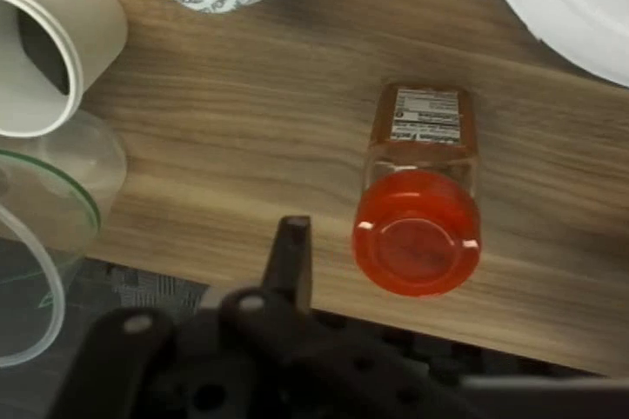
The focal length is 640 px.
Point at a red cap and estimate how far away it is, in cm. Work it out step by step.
Position in the image: (417, 222)
Opposite edges: (416, 169), (416, 295)
Span in pixels = 295 - 169 = 126 px
True span: about 4.3 cm
Depth = focal length * true span / span in pixels = 640 * 4.3 / 126 = 21.8 cm
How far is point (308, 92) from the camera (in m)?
0.308
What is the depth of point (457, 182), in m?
0.219
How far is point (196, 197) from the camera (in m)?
0.343
